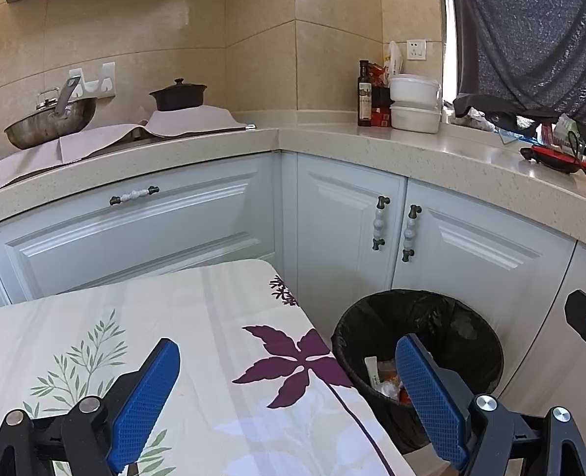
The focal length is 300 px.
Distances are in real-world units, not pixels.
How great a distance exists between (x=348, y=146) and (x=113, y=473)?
635mm

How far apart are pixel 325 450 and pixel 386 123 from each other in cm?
102.4

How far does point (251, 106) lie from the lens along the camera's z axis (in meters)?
1.080

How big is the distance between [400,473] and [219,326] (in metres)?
0.251

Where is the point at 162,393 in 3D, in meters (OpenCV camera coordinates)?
(-0.046, 0.055, 0.089)

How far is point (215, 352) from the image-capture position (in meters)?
0.296

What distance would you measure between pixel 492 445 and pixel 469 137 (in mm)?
1052

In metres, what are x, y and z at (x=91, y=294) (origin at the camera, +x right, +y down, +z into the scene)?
(-0.312, 0.082, 0.385)

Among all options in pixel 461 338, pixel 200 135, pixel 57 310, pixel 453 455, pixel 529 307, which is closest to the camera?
pixel 453 455

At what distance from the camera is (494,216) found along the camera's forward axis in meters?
0.415

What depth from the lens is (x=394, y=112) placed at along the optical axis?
917mm

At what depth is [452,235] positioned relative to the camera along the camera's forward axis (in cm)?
49.7

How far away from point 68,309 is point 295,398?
35.6 centimetres

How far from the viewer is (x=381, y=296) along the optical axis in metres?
0.507

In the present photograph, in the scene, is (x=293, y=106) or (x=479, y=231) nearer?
(x=479, y=231)

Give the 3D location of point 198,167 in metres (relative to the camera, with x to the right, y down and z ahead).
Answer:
(-0.228, -0.174, 0.690)

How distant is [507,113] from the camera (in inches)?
28.30

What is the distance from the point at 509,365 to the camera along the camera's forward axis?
1.405ft

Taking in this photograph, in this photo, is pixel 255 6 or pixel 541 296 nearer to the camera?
pixel 541 296

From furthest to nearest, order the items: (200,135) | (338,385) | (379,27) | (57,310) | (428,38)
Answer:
(379,27)
(428,38)
(200,135)
(57,310)
(338,385)

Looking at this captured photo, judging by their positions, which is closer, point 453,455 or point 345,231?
point 453,455

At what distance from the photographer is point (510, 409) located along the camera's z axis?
1.393ft

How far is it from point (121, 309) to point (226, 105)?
1103mm
